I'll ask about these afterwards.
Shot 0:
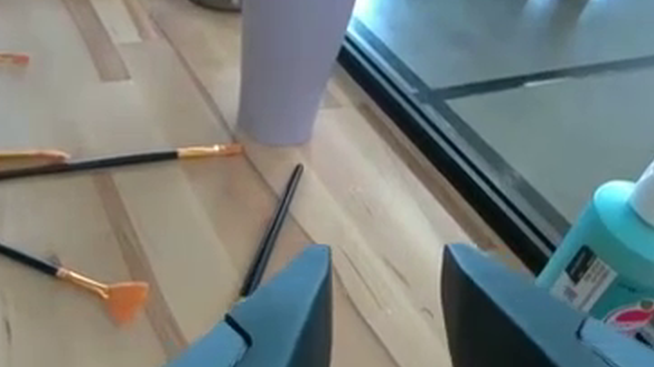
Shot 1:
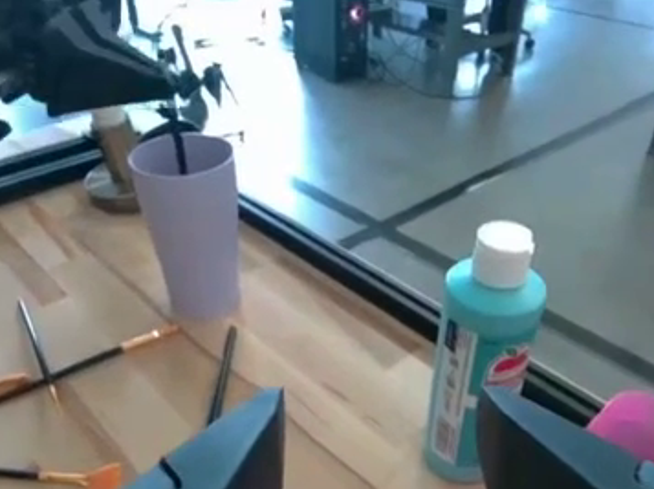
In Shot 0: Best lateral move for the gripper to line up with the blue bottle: right.
